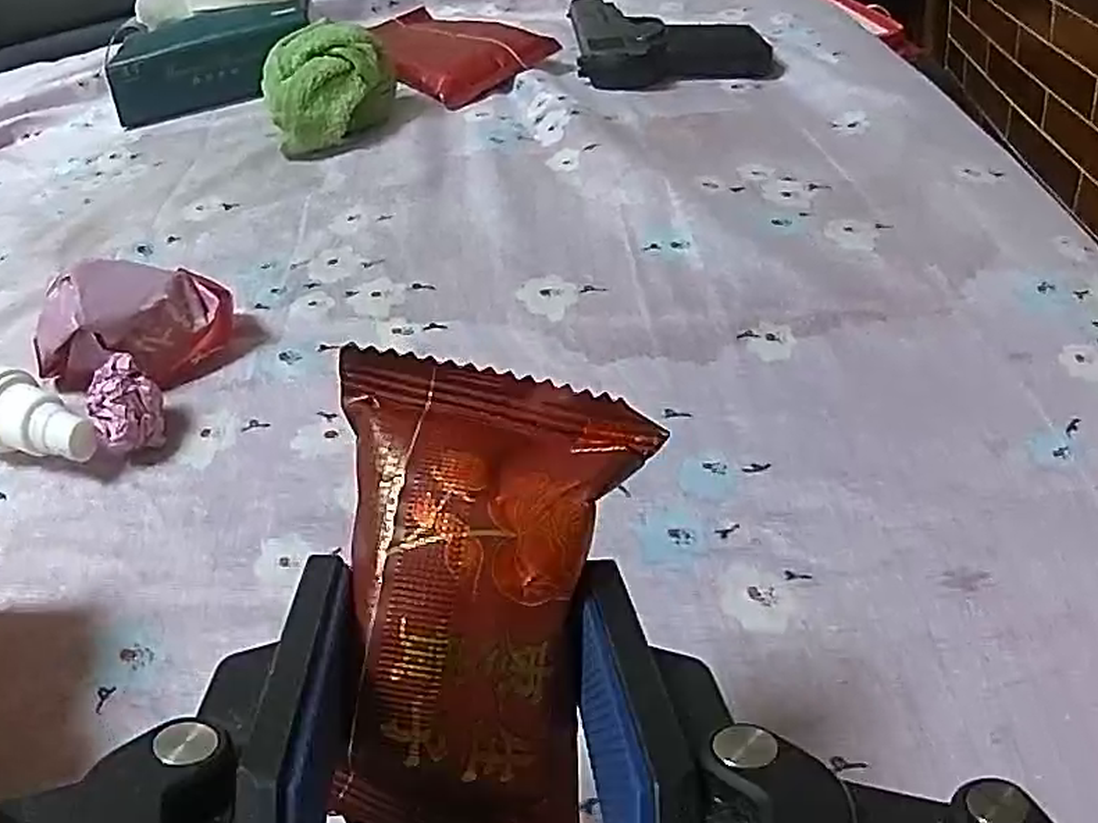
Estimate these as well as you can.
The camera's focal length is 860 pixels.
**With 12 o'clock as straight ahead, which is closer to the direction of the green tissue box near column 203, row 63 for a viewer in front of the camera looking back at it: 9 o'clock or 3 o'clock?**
3 o'clock

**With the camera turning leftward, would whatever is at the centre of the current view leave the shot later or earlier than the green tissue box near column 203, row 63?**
Earlier

